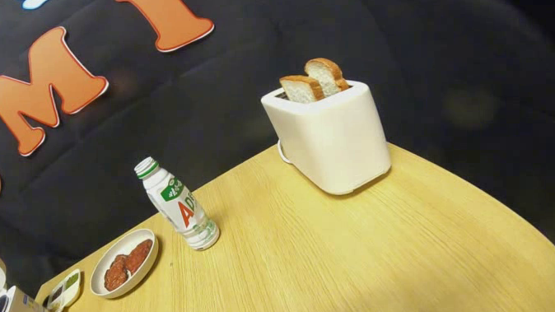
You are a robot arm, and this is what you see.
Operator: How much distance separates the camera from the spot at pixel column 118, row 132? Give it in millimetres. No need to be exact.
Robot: Estimated at 597 millimetres.
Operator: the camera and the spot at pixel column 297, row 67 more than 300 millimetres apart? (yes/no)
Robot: Yes.
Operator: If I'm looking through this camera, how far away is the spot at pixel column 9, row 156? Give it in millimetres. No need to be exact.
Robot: 490 millimetres from the camera.
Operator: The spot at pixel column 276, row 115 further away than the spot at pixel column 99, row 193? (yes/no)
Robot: No.
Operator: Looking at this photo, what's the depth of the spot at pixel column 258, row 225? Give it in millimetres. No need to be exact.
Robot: The spot at pixel column 258, row 225 sits about 415 millimetres away.
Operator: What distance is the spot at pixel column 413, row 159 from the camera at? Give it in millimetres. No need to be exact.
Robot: Estimated at 409 millimetres.
